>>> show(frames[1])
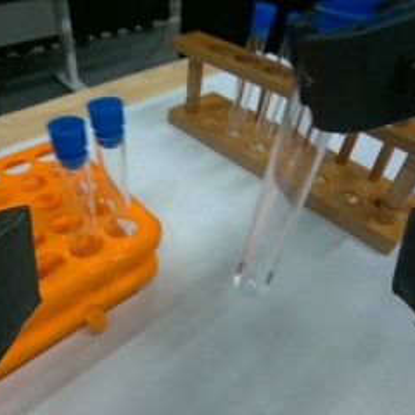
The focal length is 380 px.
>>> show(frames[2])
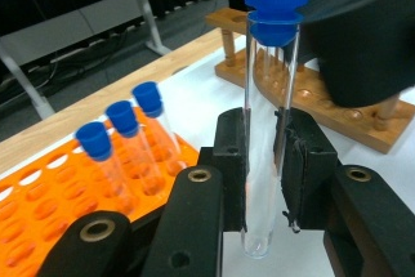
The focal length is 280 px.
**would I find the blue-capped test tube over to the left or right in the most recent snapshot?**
left

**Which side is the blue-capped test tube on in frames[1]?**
left

